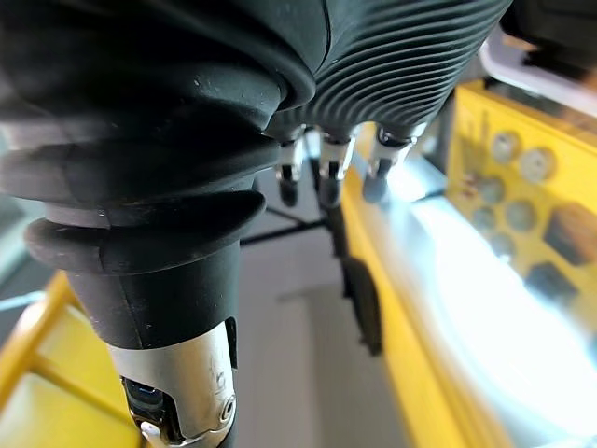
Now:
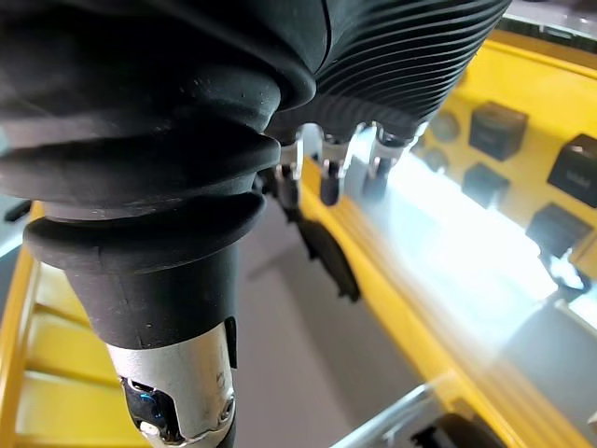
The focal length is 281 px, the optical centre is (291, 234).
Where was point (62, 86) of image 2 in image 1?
on the gripper
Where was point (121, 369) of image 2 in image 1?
on the gripper
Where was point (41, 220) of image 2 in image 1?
on the gripper
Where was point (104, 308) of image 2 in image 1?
on the gripper
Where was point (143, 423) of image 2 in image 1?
on the gripper
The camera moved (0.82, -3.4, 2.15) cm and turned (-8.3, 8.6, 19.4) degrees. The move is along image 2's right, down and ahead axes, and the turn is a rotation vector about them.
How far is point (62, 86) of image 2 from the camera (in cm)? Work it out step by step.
In image 1: it moves with the camera, so can't triangulate
Estimated depth ≈ 4.2 cm
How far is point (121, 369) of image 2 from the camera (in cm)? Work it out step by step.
In image 1: it moves with the camera, so can't triangulate
Estimated depth ≈ 7.7 cm
